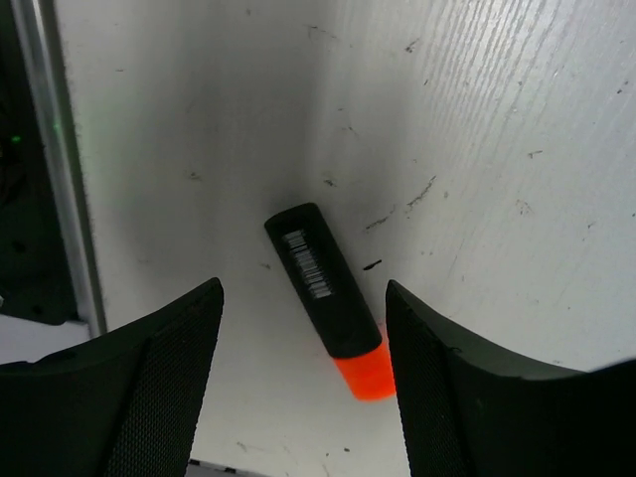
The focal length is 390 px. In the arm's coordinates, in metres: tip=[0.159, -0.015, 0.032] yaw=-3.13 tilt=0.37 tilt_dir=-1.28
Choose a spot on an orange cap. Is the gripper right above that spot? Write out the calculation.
Orange cap: pixel (367, 375)
Spot straight below the gripper: (306, 268)
Error right in the image ≈ 0.029 m
Error up in the image ≈ -0.056 m
Image right, in the arm's axes = (cos(yaw), sin(yaw)) = (cos(-3.13), sin(-3.13)) = (-1.000, -0.012)
Image up, in the arm's axes = (-sin(yaw), cos(yaw)) = (0.012, -1.000)
Move = error right · image right + error up · image up = 0.029 · (-1.000, -0.012) + (-0.056) · (0.012, -1.000) = (-0.030, 0.056) m
Goal = tip + move = (0.159, -0.015) + (-0.030, 0.056) = (0.129, 0.041) m
Distance to move = √((-0.030)² + 0.056²) = 0.064 m
Lined up (within 0.02 m)? 0.064 ≥ 0.02, so no
